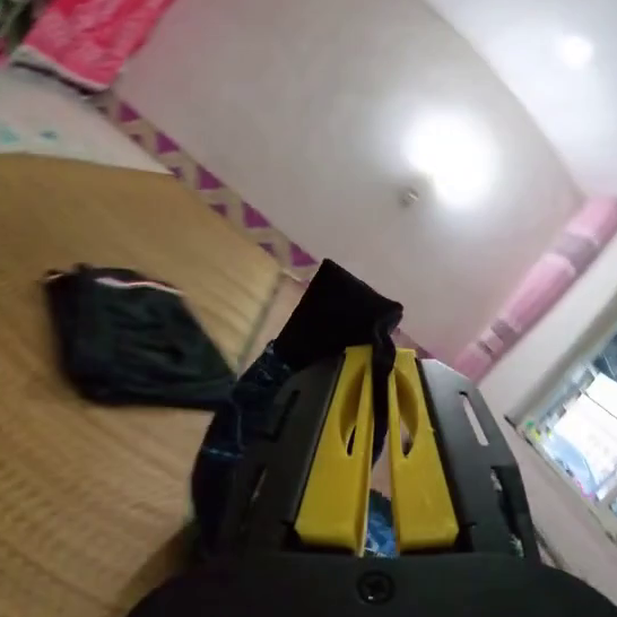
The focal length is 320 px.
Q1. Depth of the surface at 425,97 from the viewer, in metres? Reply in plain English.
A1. 2.02 meters.

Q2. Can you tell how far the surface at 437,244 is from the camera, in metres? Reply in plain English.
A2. The camera is 2.39 meters from the surface at 437,244.

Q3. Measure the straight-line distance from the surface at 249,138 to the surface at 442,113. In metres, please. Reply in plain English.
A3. They're about 1.44 meters apart.

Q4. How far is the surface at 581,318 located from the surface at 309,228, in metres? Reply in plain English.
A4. Estimated: 2.22 meters.

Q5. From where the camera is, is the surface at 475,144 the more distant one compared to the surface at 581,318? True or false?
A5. true

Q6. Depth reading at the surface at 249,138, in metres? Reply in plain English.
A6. It's about 2.22 meters away.

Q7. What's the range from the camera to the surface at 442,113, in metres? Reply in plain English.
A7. That's 2.04 meters.

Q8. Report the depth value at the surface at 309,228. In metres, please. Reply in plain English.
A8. 2.43 meters, roughly.

